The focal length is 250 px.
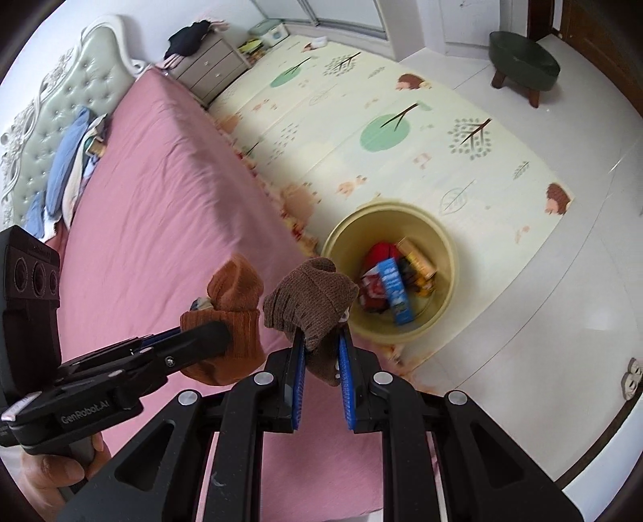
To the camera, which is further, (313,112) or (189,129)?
(313,112)

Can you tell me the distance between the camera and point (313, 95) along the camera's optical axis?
945 mm

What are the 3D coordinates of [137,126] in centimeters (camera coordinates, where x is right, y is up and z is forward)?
(-67.6, 53.0, 60.2)

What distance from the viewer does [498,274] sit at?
23.67 inches

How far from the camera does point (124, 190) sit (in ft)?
1.647

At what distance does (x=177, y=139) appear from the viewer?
448 mm

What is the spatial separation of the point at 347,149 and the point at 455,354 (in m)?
0.793

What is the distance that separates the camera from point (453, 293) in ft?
1.337

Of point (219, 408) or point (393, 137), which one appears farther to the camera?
point (393, 137)

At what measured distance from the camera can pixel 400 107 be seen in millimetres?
778

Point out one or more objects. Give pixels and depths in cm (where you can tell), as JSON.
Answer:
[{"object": "dark brown sock", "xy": [312, 305], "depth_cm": 10.6}, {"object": "pink bed", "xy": [153, 225], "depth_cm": 39.2}, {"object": "yellow bin", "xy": [446, 257], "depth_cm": 46.1}, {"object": "green stool", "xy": [523, 60]}, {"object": "patterned play mat", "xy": [362, 121], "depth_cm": 83.1}, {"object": "blue box", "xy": [396, 289], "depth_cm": 62.3}]

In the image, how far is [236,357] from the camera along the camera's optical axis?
0.419 ft

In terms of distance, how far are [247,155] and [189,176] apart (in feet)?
2.337

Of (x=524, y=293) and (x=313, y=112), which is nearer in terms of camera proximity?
(x=524, y=293)

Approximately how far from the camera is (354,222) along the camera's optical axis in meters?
0.519

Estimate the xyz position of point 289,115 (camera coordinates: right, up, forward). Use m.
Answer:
(-0.144, 0.712, 0.970)

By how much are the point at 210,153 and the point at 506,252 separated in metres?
0.866

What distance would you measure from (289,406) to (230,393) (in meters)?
0.020
